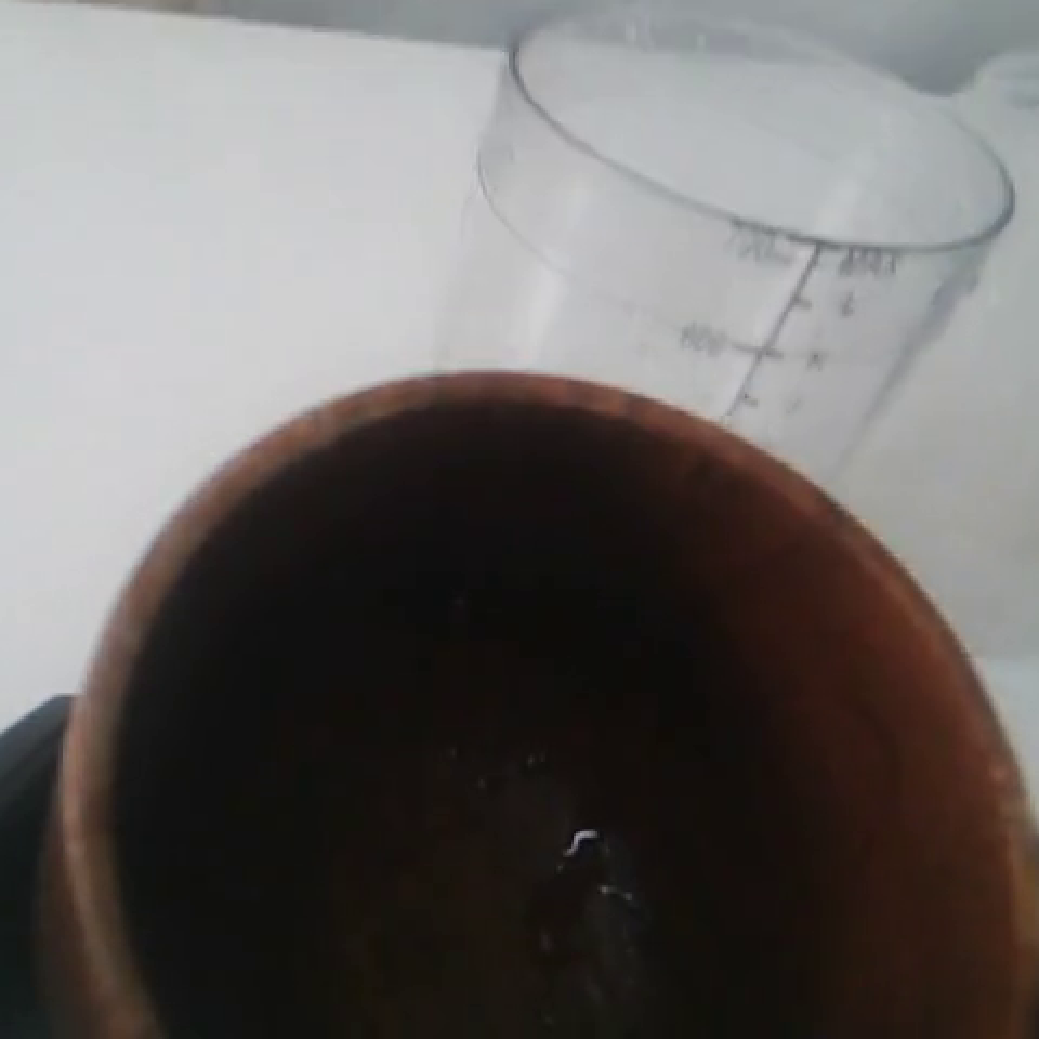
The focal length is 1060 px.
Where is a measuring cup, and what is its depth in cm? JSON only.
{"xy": [724, 221], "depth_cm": 14.5}
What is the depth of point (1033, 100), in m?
0.255
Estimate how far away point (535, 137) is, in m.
0.157
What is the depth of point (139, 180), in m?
0.413
